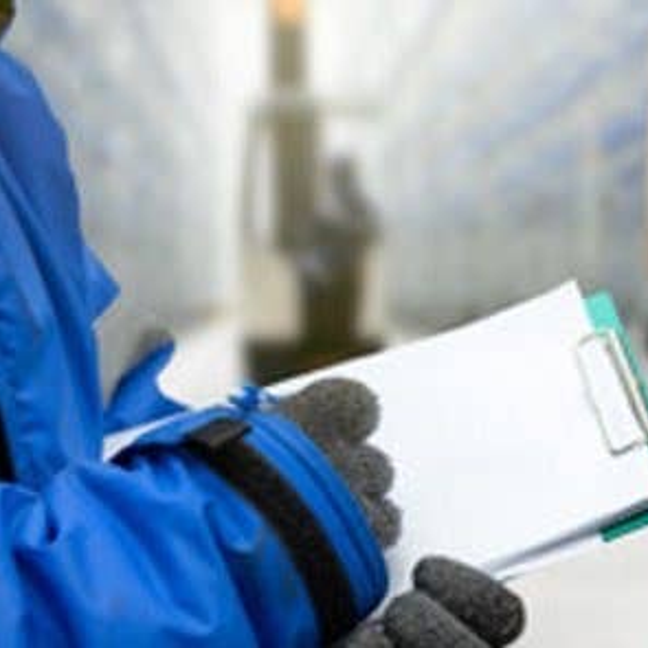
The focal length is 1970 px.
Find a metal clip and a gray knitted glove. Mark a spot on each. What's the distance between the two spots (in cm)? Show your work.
Metal clip: pixel (605, 394), depth ≈ 174.5 cm
Gray knitted glove: pixel (350, 447), depth ≈ 169.8 cm
Offset in the image plane ≈ 22.7 cm
Depth offset = 174.5 − 169.8 = 4.7 cm
Distance = √(offset in the image plane² + depth offset²) = √(22.7² + 4.7²) = 23.2 cm
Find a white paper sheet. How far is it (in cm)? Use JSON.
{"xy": [501, 438], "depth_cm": 177.0}
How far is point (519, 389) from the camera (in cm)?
181.4
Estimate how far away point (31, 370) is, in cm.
158.0
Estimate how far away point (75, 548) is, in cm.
147.4
